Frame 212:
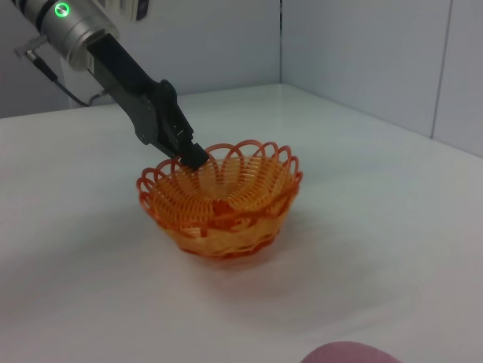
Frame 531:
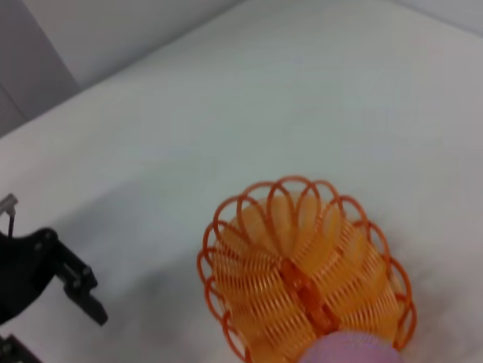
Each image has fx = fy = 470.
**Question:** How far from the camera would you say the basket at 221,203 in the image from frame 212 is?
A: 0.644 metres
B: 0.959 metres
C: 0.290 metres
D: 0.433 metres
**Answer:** D: 0.433 metres

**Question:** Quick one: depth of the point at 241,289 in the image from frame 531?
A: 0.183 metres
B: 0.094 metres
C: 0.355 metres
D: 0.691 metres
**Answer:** C: 0.355 metres

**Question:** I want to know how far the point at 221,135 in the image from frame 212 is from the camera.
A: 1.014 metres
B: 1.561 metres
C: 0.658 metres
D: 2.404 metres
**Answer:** C: 0.658 metres

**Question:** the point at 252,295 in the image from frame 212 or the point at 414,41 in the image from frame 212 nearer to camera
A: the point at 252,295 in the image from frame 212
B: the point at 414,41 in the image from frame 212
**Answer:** A: the point at 252,295 in the image from frame 212

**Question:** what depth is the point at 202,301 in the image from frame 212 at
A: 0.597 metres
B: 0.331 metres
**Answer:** B: 0.331 metres

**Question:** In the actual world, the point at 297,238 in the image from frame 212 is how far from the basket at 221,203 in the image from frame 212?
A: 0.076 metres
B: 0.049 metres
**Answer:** A: 0.076 metres

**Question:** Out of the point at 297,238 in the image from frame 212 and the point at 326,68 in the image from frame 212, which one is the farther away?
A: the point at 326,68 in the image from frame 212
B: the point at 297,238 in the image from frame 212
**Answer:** A: the point at 326,68 in the image from frame 212

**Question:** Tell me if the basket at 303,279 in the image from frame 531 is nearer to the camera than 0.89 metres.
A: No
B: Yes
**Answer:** B: Yes

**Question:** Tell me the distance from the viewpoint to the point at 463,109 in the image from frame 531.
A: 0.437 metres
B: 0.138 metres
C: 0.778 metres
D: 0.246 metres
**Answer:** A: 0.437 metres

